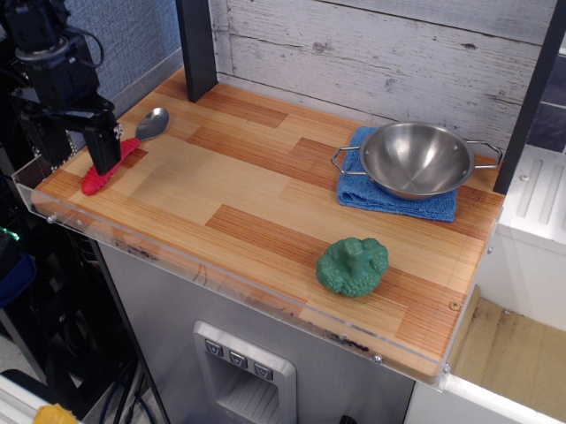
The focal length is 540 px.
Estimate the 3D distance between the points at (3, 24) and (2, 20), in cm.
0.2
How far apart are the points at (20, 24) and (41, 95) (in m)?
0.061
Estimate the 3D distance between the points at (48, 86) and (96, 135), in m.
0.052
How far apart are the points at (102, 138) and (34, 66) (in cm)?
7.2
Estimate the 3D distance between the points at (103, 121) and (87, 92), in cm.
3.2
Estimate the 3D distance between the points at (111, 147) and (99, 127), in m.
0.035
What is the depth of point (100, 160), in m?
0.452
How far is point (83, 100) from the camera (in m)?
0.438
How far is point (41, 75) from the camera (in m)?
0.420
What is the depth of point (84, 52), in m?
0.439
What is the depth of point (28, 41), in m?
0.402
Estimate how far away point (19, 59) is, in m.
0.406
